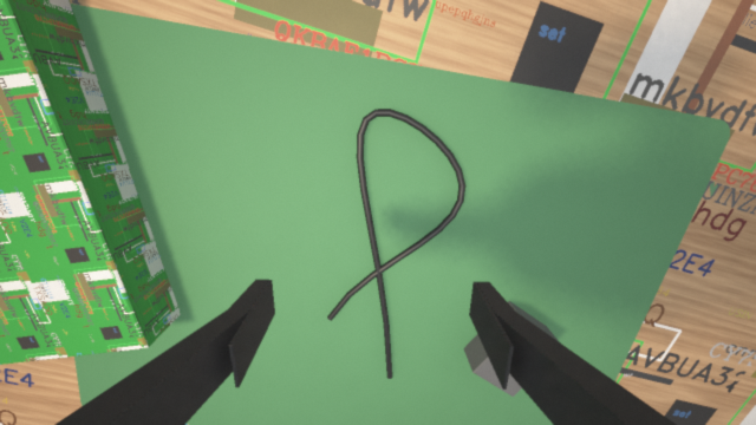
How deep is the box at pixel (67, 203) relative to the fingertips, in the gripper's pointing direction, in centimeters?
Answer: Around 6.5 centimeters.
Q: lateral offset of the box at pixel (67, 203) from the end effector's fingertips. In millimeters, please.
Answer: Left by 159 millimeters.
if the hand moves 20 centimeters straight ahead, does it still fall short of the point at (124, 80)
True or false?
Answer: False.
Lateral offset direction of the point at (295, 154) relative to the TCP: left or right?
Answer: Left.
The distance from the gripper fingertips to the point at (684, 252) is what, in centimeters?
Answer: Around 24.0 centimeters.
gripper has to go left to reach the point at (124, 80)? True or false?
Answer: True.
